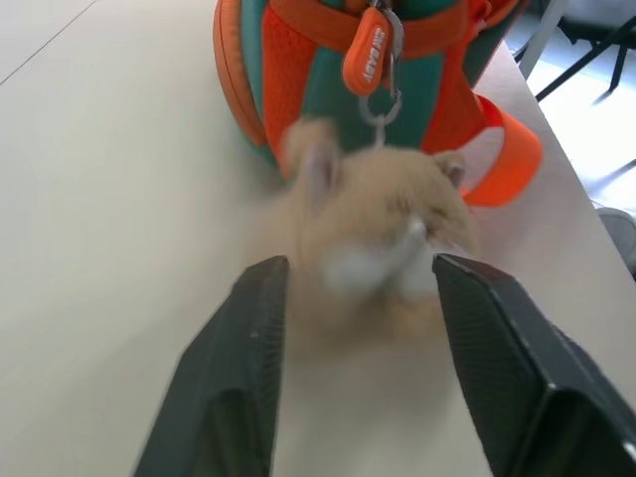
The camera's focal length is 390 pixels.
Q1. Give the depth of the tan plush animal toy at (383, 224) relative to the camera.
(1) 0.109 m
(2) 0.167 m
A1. (1) 0.109 m

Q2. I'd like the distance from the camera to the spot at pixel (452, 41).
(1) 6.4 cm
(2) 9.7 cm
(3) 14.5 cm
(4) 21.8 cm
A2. (3) 14.5 cm

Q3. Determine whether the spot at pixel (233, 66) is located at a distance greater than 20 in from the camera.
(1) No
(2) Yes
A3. (1) No

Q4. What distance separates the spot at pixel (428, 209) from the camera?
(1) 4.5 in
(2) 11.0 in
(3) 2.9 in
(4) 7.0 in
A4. (1) 4.5 in

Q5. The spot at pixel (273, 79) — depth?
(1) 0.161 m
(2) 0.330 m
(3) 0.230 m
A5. (1) 0.161 m

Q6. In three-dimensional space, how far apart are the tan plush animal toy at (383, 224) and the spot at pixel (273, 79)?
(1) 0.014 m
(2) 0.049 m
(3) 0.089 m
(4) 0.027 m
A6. (3) 0.089 m

